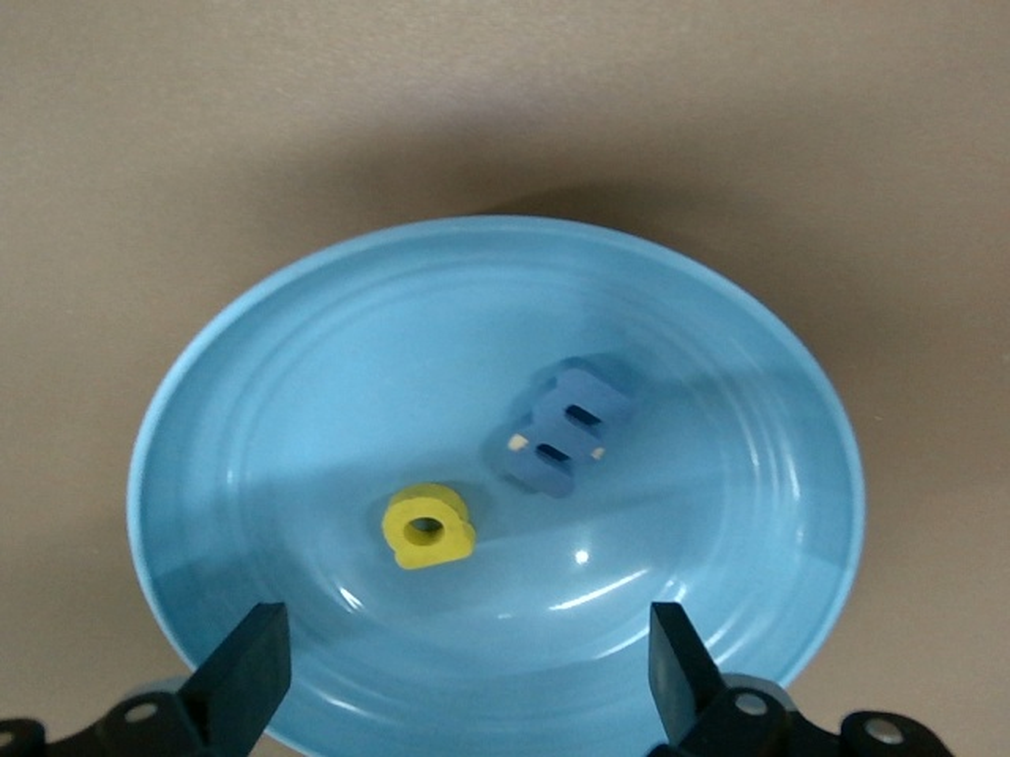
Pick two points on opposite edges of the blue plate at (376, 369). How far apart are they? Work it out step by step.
Actual size ≈ 18.5 cm
Edges: (130, 486), (862, 486)
Apparent size = 862 − 130 = 732 px
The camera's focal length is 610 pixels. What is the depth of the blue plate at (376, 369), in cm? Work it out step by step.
Depth = focal length × actual size / apparent size = 610 × 18.5 / 732 = 15.4 cm
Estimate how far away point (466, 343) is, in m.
0.161
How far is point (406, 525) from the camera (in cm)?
18.1
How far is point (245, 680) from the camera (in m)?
0.125
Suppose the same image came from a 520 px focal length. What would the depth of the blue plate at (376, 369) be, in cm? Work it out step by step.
Depth = focal length × actual size / apparent size = 520 × 18.5 / 732 = 13.1 cm
